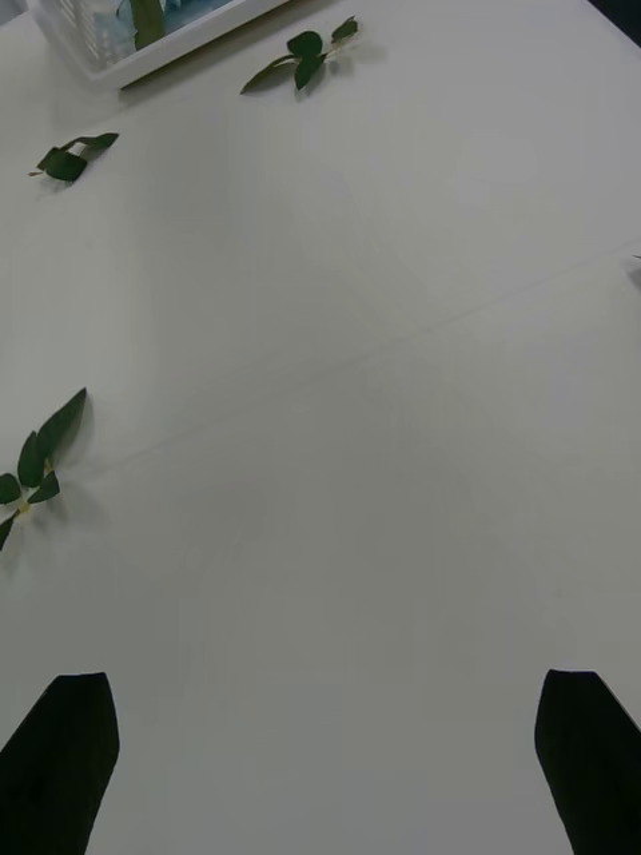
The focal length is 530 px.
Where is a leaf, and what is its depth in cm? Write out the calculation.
Position in the image: (52, 432)
Endpoints: (40, 451), (82, 389)
Apparent span = sqrt((82 - 40)**2 + (451 - 389)**2) = 75 px
Real span ~ 6.8 cm
Distance from the camera = focal length * real span / apparent span = 530 * 6.8 / 75 = 48.1 cm
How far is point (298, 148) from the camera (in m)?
0.540
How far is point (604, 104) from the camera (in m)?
0.450
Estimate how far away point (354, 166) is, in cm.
50.7
